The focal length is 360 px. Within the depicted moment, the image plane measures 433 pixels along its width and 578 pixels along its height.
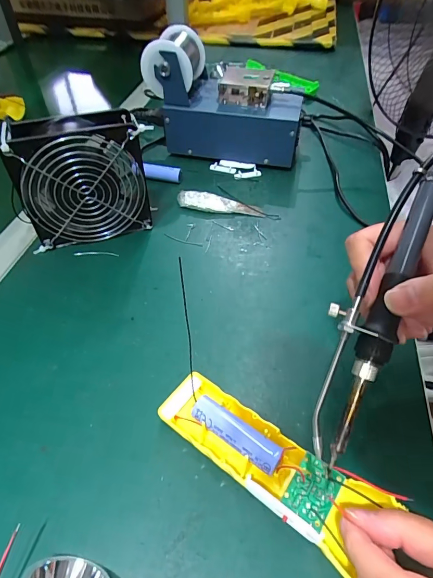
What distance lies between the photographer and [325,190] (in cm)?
46.2

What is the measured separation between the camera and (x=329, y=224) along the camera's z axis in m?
0.41

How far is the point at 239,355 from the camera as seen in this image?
30.7 centimetres

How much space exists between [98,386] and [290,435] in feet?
0.51

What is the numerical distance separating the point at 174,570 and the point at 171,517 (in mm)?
27

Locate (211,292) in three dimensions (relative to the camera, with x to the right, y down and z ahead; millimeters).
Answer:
(-5, 3, 353)

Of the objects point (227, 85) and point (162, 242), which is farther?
point (227, 85)

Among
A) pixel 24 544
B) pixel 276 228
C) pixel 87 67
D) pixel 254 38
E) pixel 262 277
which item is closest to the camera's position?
pixel 24 544

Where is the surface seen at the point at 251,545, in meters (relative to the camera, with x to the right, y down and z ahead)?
(0.021, 0.158, 0.220)

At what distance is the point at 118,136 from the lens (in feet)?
1.07

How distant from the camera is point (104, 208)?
0.37 metres

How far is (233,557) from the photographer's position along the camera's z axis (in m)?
0.22

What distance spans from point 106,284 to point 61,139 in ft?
0.45

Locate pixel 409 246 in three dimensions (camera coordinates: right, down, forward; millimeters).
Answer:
(114, -25, 211)

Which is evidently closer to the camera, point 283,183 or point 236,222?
point 236,222

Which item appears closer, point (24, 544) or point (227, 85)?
point (24, 544)

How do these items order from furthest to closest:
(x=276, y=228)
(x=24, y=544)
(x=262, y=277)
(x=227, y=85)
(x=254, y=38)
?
(x=254, y=38)
(x=227, y=85)
(x=276, y=228)
(x=262, y=277)
(x=24, y=544)

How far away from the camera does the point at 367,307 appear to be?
8.37 inches

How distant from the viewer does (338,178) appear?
0.47 m

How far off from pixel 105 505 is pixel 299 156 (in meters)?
0.48

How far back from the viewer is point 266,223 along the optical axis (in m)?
0.42

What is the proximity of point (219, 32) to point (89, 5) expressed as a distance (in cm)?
32.4

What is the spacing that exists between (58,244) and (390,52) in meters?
0.58
